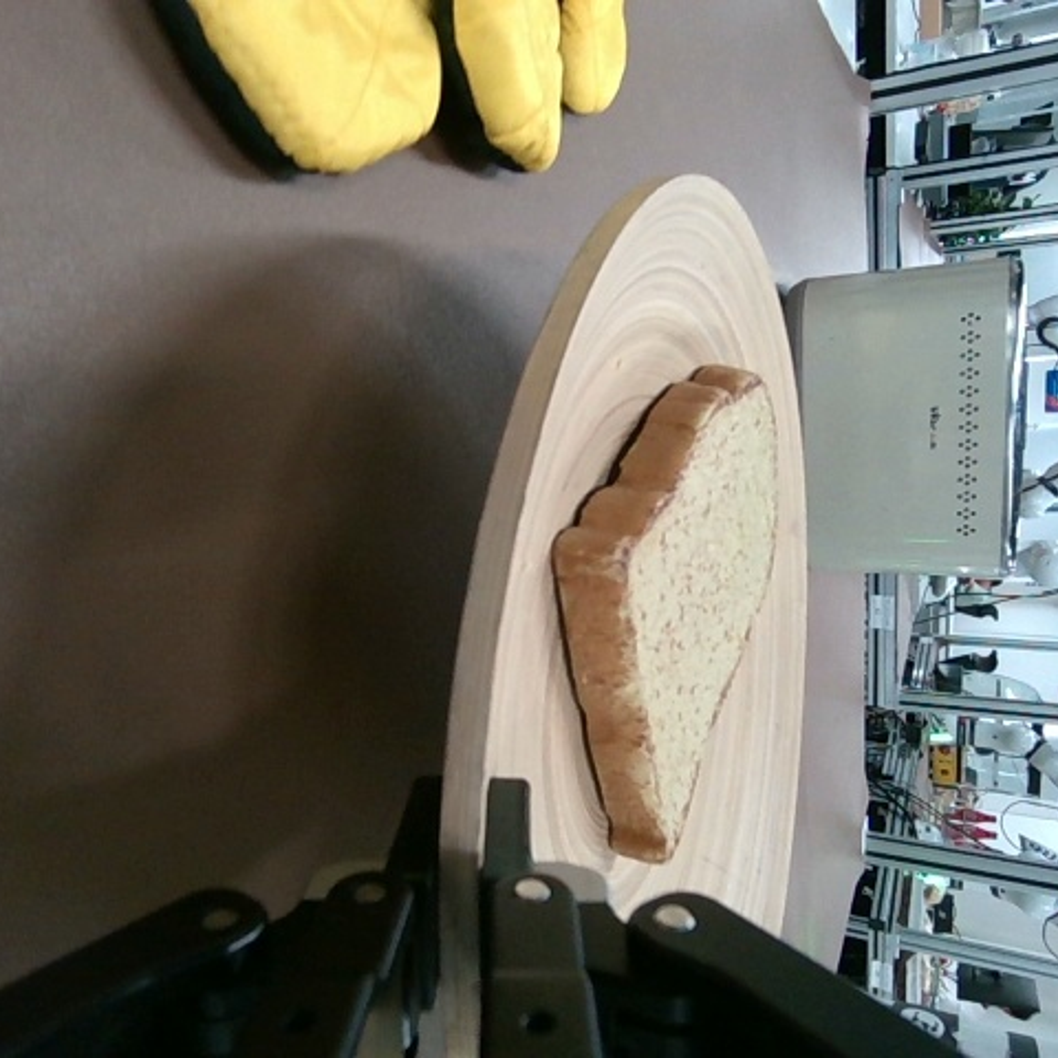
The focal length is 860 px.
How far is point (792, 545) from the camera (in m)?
0.348
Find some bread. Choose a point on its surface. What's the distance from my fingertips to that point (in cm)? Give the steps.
Where the fingertips would meet: at (469, 861), depth: about 16.4 cm
Bread: at (682, 598), depth: about 23.3 cm
Forward = object depth - fingertip depth = 23.3 - 16.4 = 6.9 cm
Right of the fingertips: about 5.4 cm
Down from the fingertips: about -4.6 cm
Straight-line distance = sqrt(forward^2 + right^2 + down^2) = sqrt(6.9^2 + 5.4^2 + (-4.6)^2) = 9.9 cm
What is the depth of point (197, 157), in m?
0.178
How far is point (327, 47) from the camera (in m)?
0.182
